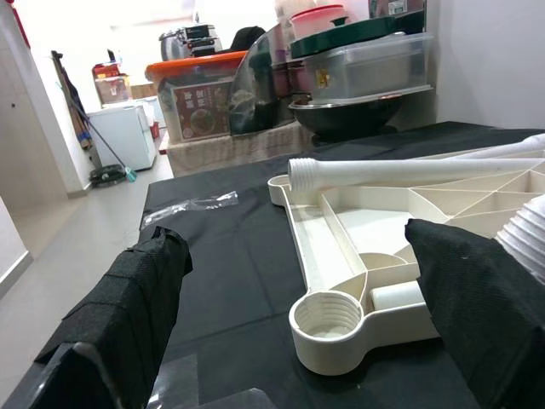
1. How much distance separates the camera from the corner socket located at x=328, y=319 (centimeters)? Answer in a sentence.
In this image, the depth of the corner socket located at x=328, y=319 is roughly 26.6 cm.
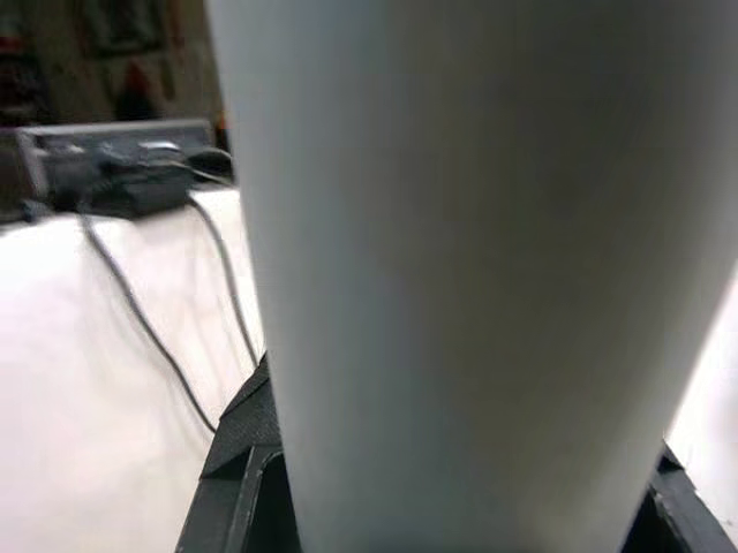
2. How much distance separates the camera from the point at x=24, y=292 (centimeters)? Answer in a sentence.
In this image, the depth of the point at x=24, y=292 is roughly 43.5 cm.
